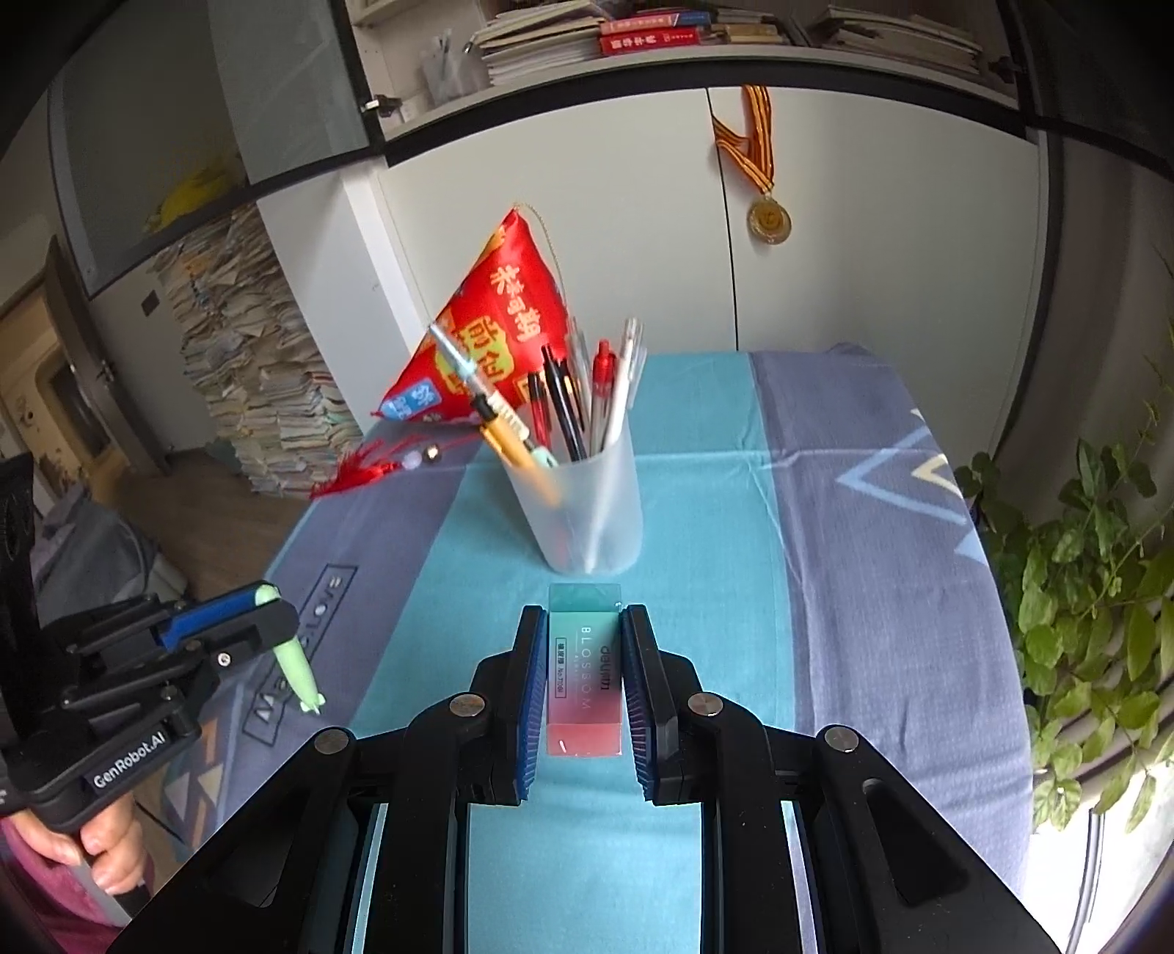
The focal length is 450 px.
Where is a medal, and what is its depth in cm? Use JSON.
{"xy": [768, 220], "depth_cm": 47.9}
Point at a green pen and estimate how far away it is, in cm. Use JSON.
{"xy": [291, 657], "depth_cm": 15.8}
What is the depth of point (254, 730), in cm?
23.0
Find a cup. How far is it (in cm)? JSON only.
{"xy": [580, 508], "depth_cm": 23.9}
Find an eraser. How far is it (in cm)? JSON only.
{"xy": [585, 693], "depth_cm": 11.2}
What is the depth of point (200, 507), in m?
1.590
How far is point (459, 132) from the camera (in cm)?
49.2
